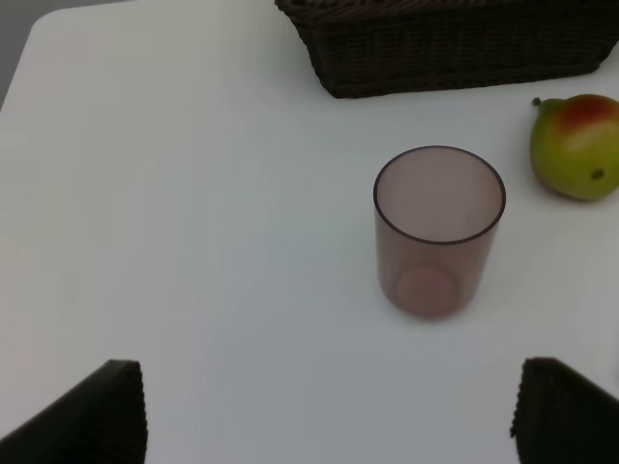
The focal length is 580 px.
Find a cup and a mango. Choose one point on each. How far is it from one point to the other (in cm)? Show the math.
Cup: pixel (440, 230), depth ≈ 34.0 cm
Mango: pixel (577, 146), depth ≈ 35.5 cm
Offset across the image ≈ 9.9 cm
Depth offset = 35.5 - 34.0 = 1.5 cm
Total distance = √(offset across the image² + depth offset²) = √(9.9² + 1.5²) = 10.0 cm
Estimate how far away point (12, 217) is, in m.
0.427
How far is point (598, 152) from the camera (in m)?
0.351
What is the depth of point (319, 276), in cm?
38.1
